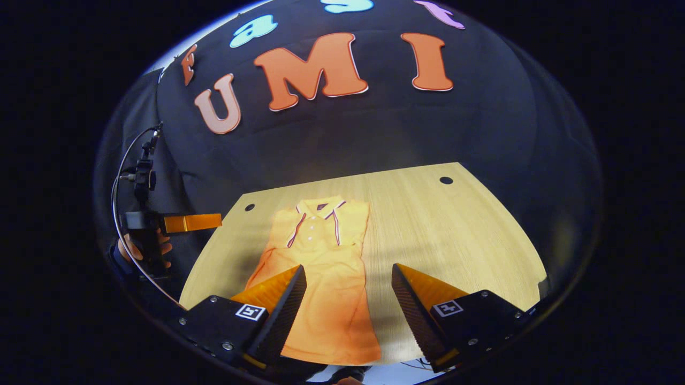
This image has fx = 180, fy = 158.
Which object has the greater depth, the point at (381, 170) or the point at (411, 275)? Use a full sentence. Between the point at (381, 170) and the point at (411, 275), the one lying at greater depth is the point at (381, 170).
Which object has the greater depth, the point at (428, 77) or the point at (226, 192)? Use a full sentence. Between the point at (428, 77) and the point at (226, 192), the one lying at greater depth is the point at (226, 192).
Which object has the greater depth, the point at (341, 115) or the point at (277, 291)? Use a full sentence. Between the point at (341, 115) and the point at (277, 291), the one lying at greater depth is the point at (341, 115).
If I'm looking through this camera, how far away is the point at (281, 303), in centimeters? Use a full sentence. The distance from the camera to the point at (281, 303) is 8.1 cm.
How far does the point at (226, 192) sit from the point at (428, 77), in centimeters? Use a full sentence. The vector from the point at (428, 77) to the point at (226, 192) has a length of 111.0 cm.
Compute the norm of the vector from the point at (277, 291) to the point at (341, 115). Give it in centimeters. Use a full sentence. Between the point at (277, 291) and the point at (341, 115), the distance is 59.7 cm.
